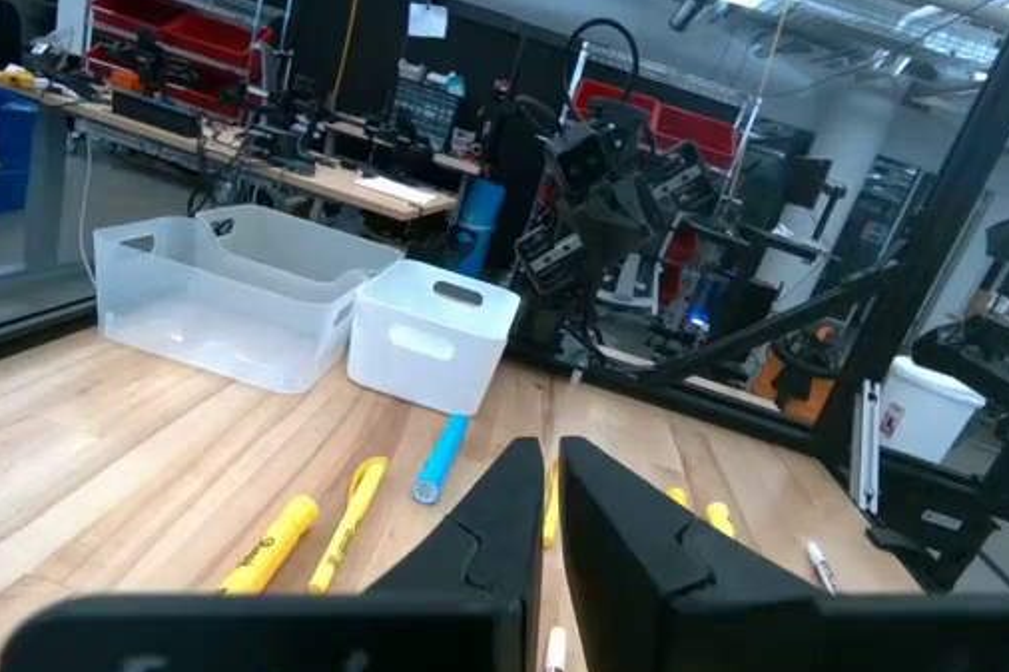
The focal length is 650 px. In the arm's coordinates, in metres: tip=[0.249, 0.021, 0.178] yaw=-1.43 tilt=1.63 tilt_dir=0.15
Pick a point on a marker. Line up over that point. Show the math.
Marker: pixel (367, 473)
Spot straight below the gripper: below the image
Offset right in the image ≈ -0.045 m
Offset up in the image ≈ 0.289 m
Image right, in the arm's axes = (cos(yaw), sin(yaw)) = (cos(-1.43), sin(-1.43)) = (0.140, -0.990)
Image up, in the arm's axes = (-sin(yaw), cos(yaw)) = (0.990, 0.140)
Move = offset right * image right + offset up * image up = -0.045 * (0.140, -0.990) + 0.289 * (0.990, 0.140) = (0.280, 0.085) m
New position = tip + move = (0.249, 0.021) + (0.280, 0.085) = (0.529, 0.106) m
Distance to move = sqrt(0.280^2 + 0.085^2) = 0.293 m
Lined up to begin with (within 0.02 m)? 0.293 >= 0.02, so no
